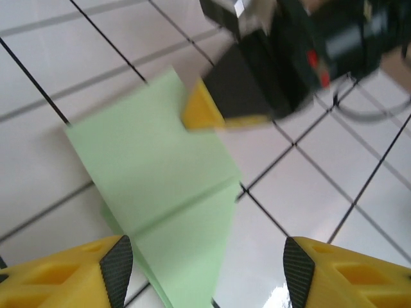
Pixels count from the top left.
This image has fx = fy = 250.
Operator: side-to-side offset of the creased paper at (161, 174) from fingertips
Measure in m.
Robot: left: 0.035 metres
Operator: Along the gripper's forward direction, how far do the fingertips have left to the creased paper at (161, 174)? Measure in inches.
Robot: 4.0 inches
